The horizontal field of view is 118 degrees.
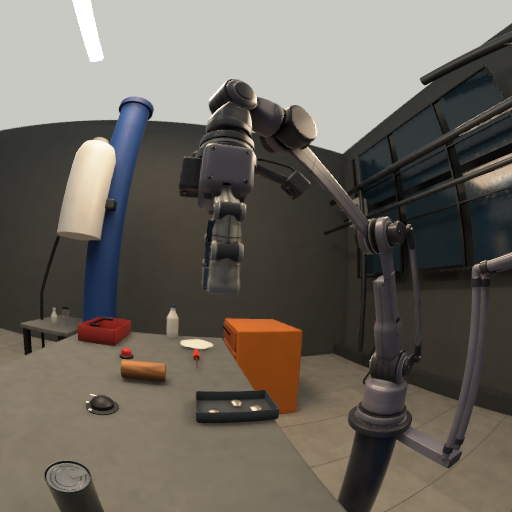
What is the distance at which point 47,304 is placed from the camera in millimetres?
3150

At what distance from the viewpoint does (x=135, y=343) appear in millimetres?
1226

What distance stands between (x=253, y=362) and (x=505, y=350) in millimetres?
2628

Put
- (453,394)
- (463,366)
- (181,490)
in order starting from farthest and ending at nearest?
(463,366), (453,394), (181,490)

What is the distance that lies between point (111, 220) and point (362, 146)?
448.1 cm

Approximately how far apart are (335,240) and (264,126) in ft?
15.098

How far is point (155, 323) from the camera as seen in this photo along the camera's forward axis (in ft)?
11.949

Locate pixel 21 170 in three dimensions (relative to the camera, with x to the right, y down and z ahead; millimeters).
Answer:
(-4669, -1702, 3160)

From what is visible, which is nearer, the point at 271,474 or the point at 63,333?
the point at 271,474

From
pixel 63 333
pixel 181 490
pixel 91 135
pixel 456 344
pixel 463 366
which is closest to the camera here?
pixel 181 490

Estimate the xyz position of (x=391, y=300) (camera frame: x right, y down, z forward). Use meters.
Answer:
(0.283, 0.093, 0.460)

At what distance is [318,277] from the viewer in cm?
445.0

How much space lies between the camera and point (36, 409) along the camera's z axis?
36.0 cm

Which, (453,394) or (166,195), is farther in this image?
(166,195)

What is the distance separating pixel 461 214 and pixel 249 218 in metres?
3.232

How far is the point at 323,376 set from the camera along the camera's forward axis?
3.108 meters

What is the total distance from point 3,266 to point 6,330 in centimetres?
119.4

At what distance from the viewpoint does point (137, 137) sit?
2.298 meters

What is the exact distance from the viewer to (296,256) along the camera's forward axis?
172.56 inches

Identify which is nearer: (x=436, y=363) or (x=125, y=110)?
(x=125, y=110)

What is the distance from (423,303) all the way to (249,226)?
299.6cm

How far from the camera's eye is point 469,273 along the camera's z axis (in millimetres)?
2109

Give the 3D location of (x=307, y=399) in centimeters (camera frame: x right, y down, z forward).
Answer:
(56.3, 156.9, 236.7)
